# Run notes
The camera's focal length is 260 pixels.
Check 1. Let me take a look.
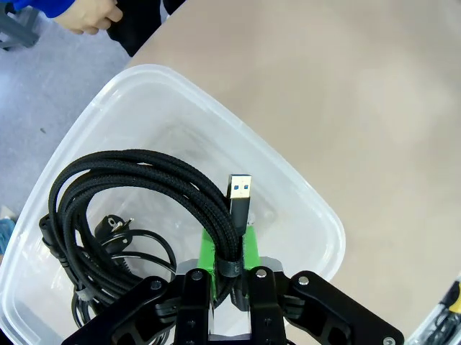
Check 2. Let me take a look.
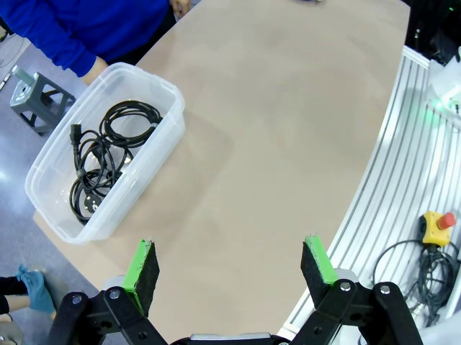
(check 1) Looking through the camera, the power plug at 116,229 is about 23.8cm away.
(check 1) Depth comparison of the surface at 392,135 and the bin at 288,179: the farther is the surface at 392,135.
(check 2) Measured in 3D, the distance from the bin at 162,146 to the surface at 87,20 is 47.1cm.
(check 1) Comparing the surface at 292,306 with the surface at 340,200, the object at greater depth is the surface at 340,200.
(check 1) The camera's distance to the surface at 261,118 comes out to 27.5cm.
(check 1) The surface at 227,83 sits 27.1cm from the camera.
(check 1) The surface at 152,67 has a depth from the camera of 15.4cm.
